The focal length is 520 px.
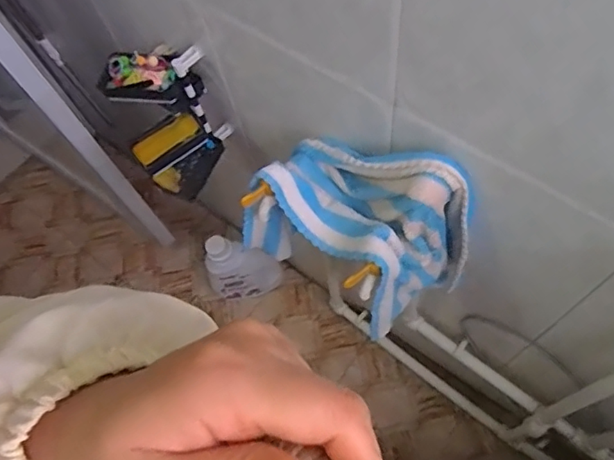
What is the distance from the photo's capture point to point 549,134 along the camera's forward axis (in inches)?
17.69

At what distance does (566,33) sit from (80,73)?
3.870ft

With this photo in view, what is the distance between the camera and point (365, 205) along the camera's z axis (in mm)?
675

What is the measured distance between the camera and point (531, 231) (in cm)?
58.7

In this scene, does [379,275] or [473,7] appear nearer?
[473,7]

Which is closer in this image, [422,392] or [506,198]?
[506,198]

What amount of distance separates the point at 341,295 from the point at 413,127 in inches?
29.05

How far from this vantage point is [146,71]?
0.80 meters

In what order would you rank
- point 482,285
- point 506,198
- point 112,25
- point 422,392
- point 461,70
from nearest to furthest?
point 461,70, point 506,198, point 482,285, point 112,25, point 422,392

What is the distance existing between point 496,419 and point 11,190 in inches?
56.66

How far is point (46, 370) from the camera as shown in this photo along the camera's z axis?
20.7 centimetres

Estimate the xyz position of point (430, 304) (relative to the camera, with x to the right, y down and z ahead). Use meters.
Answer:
(0.240, 0.143, 0.979)

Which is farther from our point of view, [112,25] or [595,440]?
[112,25]

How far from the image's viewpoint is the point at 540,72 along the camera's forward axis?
0.41m

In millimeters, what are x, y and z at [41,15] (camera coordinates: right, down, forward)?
(-548, -449, 1154)

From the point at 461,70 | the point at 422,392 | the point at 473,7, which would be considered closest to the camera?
the point at 473,7

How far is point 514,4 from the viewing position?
0.39 m

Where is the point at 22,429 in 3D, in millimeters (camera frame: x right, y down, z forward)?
(-96, 68, 189)

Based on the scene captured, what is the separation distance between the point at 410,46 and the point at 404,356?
922 mm

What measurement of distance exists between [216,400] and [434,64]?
1.397ft

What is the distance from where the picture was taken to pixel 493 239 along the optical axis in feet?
2.12

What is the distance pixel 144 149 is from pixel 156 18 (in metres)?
0.33

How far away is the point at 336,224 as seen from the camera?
0.69m
